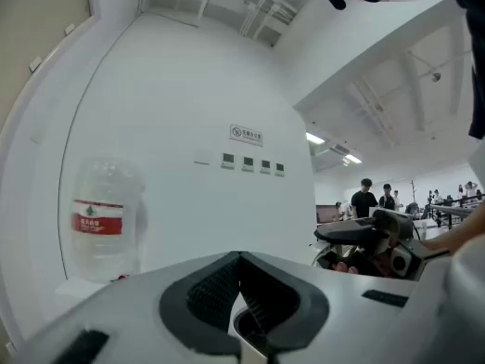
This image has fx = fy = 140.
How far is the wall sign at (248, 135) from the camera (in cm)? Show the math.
True span ≈ 22.0 cm
Edges: (229, 130), (263, 140)
Apparent span = √((263 - 229)² + (140 - 130)²) = 35 px
Distance = focal length × true span / apparent span = 140 × 22.0 / 35 = 88.0 cm
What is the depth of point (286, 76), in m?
1.173
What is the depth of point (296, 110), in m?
1.103
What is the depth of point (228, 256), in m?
0.096
